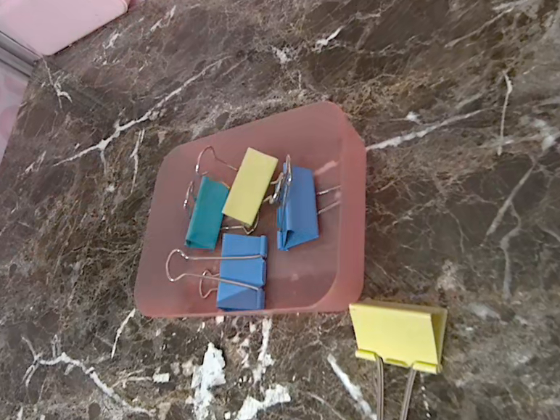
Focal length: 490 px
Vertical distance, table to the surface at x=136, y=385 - 0.0 centimeters
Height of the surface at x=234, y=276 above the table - 2.2 centimeters
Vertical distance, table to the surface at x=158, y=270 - 3.4 centimeters
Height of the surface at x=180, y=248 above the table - 1.8 centimeters
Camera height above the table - 27.7 centimeters
